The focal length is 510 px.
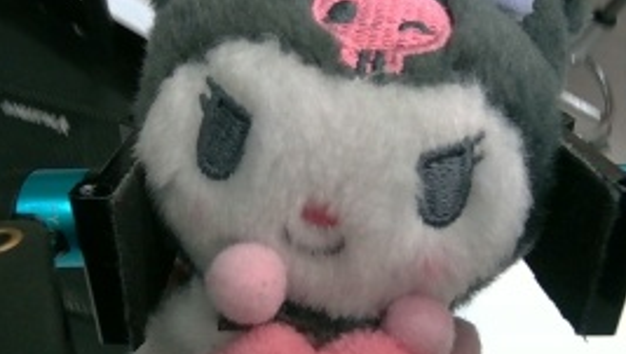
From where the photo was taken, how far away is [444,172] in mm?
75

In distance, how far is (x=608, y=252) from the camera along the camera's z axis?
8.1 centimetres

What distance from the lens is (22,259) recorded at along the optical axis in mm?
66

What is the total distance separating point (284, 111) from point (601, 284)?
0.190ft

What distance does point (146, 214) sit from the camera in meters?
0.08

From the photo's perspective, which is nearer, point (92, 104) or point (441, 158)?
point (441, 158)

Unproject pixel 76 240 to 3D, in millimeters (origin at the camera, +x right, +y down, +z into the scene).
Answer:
(-38, 10, 80)

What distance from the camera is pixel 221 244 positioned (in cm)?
7.9

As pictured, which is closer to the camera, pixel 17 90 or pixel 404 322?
pixel 404 322

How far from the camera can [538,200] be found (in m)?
0.09

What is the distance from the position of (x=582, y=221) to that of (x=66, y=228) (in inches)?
3.30

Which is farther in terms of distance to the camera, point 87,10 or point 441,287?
point 87,10

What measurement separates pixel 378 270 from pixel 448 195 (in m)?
0.01

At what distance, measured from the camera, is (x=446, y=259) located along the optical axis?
0.256 feet

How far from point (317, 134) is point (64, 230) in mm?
44

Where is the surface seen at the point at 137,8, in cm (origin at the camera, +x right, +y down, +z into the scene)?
(-10.9, -10.5, 31.1)

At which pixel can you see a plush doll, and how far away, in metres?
[336,200], 0.074 metres

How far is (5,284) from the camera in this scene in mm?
61
